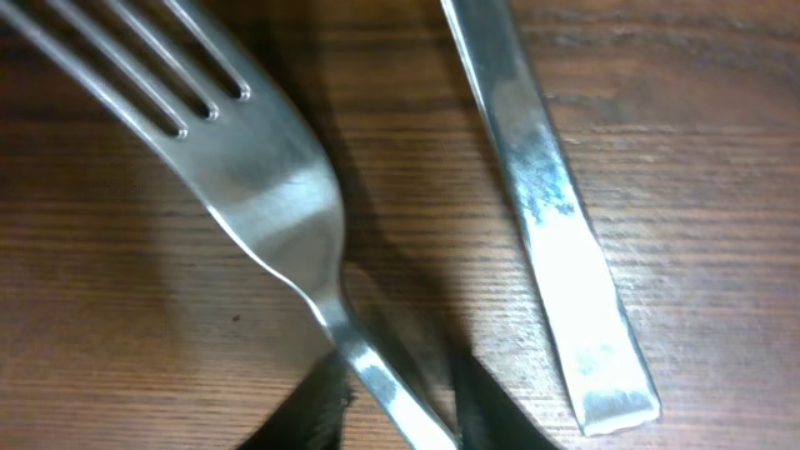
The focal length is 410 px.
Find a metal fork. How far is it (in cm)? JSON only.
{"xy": [245, 156], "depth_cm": 7.2}
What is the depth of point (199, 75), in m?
0.07
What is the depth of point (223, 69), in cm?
6.7
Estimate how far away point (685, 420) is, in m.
0.10
